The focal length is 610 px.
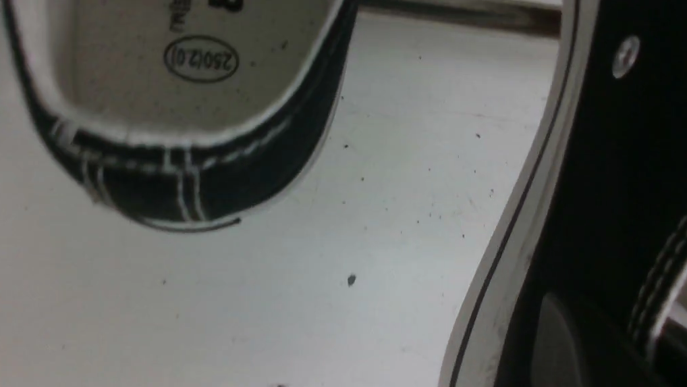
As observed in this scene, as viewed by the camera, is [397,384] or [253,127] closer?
[253,127]

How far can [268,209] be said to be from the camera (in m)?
0.239

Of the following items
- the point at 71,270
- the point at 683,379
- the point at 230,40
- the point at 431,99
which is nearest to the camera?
the point at 683,379

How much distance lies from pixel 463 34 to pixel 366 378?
0.146 m

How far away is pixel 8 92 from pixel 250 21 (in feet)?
0.433

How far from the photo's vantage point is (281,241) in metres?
0.238

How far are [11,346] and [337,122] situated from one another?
145mm

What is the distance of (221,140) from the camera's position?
0.086 m

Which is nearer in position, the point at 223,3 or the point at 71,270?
the point at 223,3

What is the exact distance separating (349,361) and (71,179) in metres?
0.126

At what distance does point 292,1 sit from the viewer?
150mm

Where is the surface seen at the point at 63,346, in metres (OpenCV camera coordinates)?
(-0.102, 0.055, 0.225)

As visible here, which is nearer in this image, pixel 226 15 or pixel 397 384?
pixel 226 15

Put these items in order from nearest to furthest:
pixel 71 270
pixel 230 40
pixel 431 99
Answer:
pixel 230 40, pixel 71 270, pixel 431 99

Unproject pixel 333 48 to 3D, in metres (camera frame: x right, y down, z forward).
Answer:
(-0.002, -0.025, 0.104)

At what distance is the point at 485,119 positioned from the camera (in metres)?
0.254

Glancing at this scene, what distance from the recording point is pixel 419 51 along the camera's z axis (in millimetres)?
253

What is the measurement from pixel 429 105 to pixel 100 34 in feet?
0.468

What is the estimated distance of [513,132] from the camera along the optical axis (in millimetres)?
255

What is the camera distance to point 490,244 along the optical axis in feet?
0.799

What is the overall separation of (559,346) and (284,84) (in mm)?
86

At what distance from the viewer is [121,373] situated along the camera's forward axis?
22.6 cm

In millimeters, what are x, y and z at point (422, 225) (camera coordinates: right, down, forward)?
(32, 13, 246)
